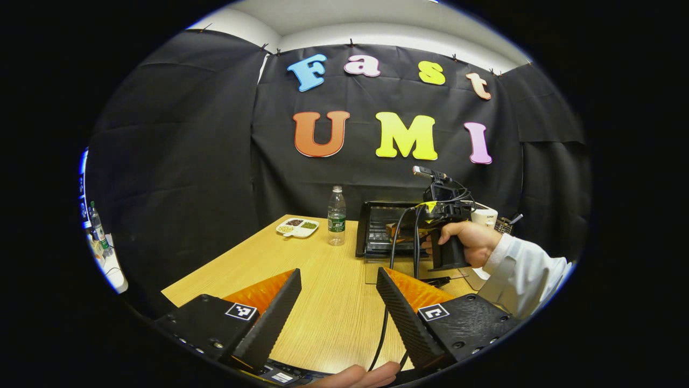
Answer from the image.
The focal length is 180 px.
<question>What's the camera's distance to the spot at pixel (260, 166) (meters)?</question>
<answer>0.867 meters</answer>
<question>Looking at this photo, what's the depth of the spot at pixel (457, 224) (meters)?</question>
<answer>0.247 meters</answer>
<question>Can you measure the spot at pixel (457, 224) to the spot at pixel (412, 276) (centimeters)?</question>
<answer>21.5 centimeters</answer>
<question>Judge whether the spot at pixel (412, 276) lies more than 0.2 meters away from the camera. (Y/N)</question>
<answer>Y</answer>
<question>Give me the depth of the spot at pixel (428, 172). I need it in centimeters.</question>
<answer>35.4 centimeters</answer>
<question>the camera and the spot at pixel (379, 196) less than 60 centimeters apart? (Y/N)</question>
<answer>N</answer>
